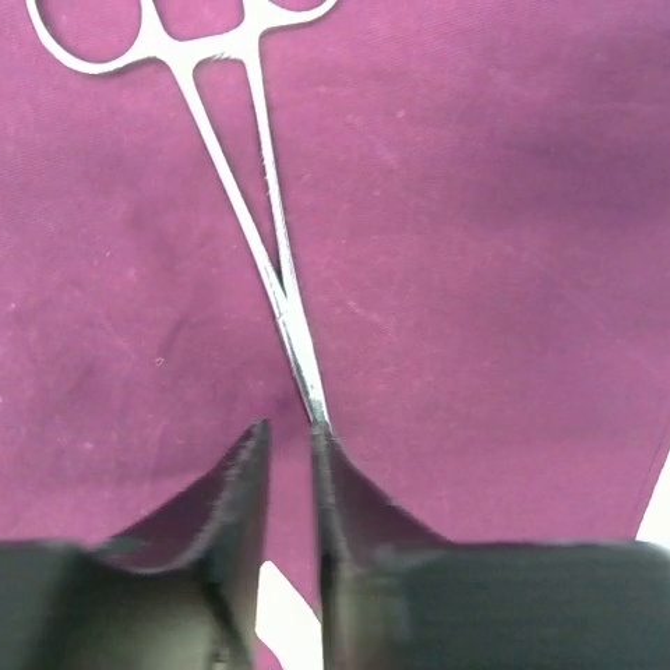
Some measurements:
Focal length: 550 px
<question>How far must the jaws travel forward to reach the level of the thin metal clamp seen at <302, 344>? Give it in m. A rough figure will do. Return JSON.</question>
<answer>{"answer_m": 0.03}</answer>
